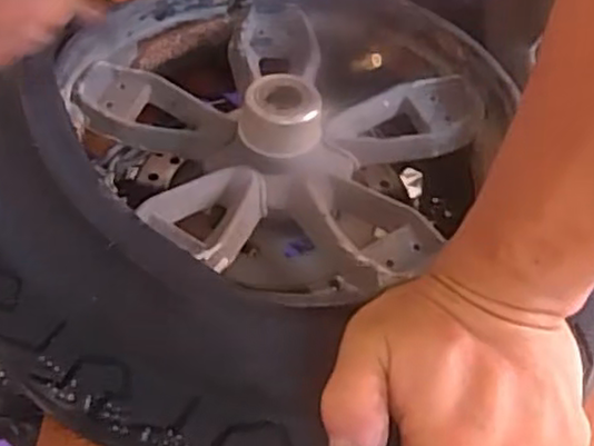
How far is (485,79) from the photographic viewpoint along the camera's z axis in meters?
0.460

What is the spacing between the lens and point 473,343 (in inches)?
11.98

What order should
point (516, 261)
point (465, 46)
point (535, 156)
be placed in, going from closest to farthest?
point (535, 156), point (516, 261), point (465, 46)

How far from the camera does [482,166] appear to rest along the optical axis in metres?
0.456

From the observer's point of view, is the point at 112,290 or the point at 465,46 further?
the point at 465,46

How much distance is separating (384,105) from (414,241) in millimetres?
110

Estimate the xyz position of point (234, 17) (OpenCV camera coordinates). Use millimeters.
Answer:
(-42, -137, 503)

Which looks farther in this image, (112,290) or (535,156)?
(112,290)

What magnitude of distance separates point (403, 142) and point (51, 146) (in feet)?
0.668

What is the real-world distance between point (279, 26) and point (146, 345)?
0.888ft

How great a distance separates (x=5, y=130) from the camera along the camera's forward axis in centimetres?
36.7

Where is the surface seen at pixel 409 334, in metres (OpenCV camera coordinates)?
(0.043, 0.043, 0.303)

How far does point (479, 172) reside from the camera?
0.458 metres

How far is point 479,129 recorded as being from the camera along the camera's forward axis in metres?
0.455

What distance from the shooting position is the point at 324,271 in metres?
0.460

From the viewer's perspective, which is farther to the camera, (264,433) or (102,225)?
(102,225)

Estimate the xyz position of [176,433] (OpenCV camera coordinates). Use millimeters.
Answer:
(-49, 84, 303)

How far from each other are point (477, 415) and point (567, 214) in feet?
0.278

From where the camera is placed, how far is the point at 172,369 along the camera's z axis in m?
0.301

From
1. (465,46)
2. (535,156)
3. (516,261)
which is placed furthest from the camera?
(465,46)

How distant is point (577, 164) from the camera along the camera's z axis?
0.793ft

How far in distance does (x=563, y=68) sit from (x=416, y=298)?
115 mm
